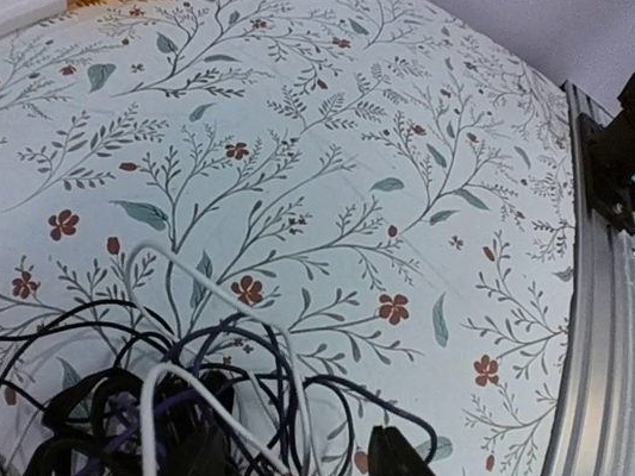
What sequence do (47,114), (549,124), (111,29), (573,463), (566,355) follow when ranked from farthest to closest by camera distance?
(549,124) → (111,29) → (566,355) → (47,114) → (573,463)

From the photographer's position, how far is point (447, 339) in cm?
20.0

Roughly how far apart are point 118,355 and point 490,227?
0.23m

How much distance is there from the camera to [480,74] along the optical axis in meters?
0.40

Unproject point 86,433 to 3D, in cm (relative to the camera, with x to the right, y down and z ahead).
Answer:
(-8.6, 7.4, 12.3)

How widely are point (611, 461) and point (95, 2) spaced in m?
0.52

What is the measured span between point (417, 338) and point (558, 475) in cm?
12.0

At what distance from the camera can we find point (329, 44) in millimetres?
328

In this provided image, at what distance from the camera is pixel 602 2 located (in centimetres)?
41.9

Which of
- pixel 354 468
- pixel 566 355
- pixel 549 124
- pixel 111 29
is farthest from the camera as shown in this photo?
pixel 549 124

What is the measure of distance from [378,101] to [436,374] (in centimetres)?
20.4

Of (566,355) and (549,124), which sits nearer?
(566,355)

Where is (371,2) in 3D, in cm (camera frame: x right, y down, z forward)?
(6.6, -27.5, 41.9)

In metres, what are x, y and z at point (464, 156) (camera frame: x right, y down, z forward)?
(0.113, -0.062, 0.294)

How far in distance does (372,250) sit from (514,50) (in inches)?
20.21

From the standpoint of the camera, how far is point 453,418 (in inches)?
6.95

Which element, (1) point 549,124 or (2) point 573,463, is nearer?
(2) point 573,463

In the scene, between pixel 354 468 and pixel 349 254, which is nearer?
pixel 354 468

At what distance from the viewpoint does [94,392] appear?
132mm

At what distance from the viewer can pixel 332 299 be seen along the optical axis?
19.3cm

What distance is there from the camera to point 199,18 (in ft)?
0.98

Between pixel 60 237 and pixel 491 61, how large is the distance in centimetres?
48.2

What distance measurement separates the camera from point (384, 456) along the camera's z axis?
88 mm
